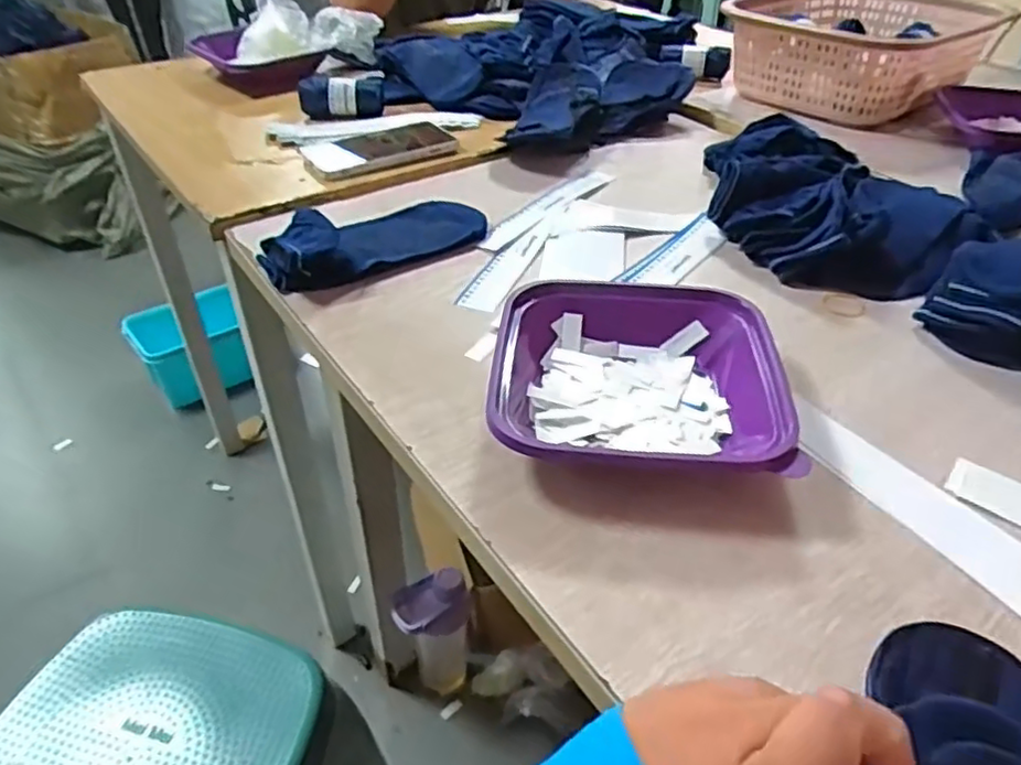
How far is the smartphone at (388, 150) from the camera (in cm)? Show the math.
Edge pixels: (305, 167), (454, 137)
True size parallel to the image plane ≈ 17.1 cm
Size in the image = √((454 - 305)² + (167 - 137)²) = 152 px
Focal length ≈ 720 px
Depth = focal length · true size / size in the image = 720 · 17.1 / 152 = 81.0 cm
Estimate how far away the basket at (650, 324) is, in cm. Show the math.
Edge pixels: (490, 367), (791, 391)
True size parallel to the image plane ≈ 20.2 cm
Size in the image = √((791 - 490)² + (391 - 367)²) = 302 px
Depth = focal length · true size / size in the image = 720 · 20.2 / 302 = 48.2 cm
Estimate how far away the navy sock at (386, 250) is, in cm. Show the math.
Edge pixels: (258, 254), (487, 234)
True size parallel to the image plane ≈ 20.4 cm
Size in the image = √((487 - 258)² + (254 - 234)²) = 230 px
Depth = focal length · true size / size in the image = 720 · 20.4 / 230 = 63.9 cm
